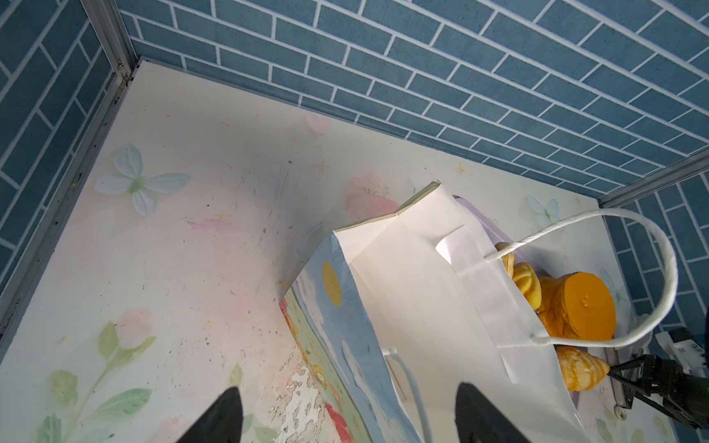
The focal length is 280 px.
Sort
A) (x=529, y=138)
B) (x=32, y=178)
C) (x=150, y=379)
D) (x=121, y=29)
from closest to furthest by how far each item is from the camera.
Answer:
(x=150, y=379)
(x=32, y=178)
(x=121, y=29)
(x=529, y=138)

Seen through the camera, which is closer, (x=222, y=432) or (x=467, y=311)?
(x=222, y=432)

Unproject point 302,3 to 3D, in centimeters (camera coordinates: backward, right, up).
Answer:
(-44.3, -8.2, 31.1)

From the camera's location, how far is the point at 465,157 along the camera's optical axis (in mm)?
708

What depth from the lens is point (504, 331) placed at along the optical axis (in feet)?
0.763

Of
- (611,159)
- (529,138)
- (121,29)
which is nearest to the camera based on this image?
(121,29)

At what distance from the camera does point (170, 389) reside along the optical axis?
32.9 centimetres

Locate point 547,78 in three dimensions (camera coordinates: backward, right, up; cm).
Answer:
(-51.9, 34.5, 23.6)

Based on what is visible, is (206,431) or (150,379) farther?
(150,379)

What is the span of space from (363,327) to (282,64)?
1.663 feet

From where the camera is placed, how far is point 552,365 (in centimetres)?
20.4

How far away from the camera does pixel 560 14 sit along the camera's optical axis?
17.15 inches

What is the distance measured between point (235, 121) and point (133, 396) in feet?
1.366

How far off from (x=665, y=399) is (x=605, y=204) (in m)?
0.521

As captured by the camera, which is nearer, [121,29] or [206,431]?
[206,431]

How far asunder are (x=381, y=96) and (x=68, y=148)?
1.766 feet

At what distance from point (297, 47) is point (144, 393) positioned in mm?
533

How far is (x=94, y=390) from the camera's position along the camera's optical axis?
0.307 metres

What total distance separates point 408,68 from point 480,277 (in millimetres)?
413

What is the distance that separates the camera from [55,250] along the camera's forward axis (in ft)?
1.145

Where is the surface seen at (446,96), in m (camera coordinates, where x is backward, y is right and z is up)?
(-0.563, 0.180, 0.227)

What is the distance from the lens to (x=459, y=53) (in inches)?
19.28

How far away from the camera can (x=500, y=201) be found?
2.195 ft
